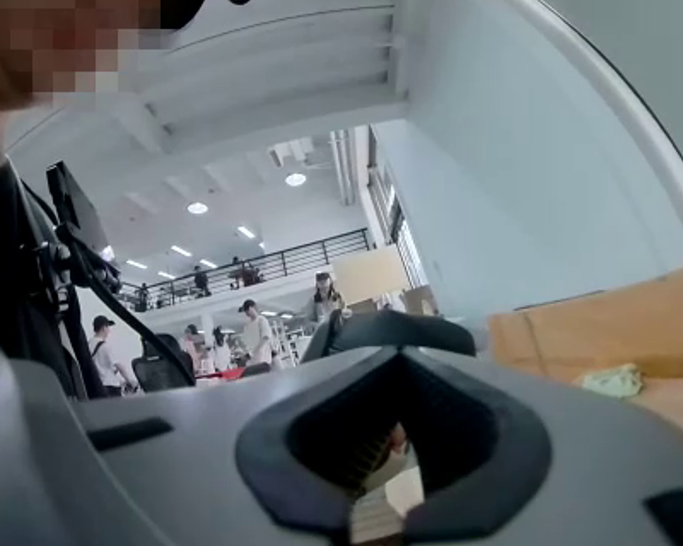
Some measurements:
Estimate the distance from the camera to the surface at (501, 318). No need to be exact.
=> 47 inches
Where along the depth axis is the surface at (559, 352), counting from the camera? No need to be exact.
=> 31 inches
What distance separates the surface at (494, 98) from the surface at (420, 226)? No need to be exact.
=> 63 inches
